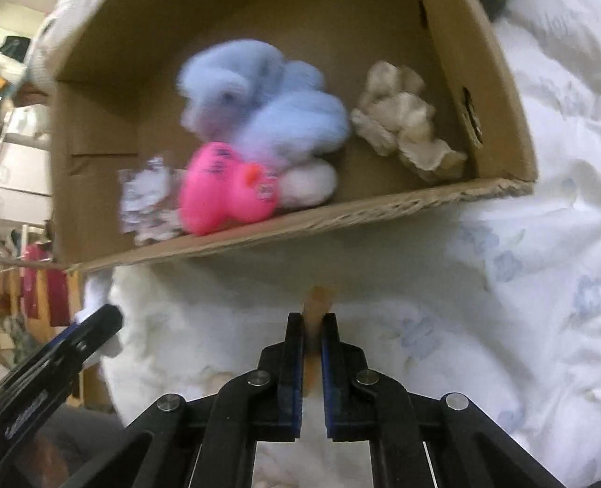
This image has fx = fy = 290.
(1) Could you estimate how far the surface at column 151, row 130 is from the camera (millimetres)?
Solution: Around 241 mm
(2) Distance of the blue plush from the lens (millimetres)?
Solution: Around 128 mm
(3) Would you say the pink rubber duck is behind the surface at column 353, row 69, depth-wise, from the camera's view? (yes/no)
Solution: No
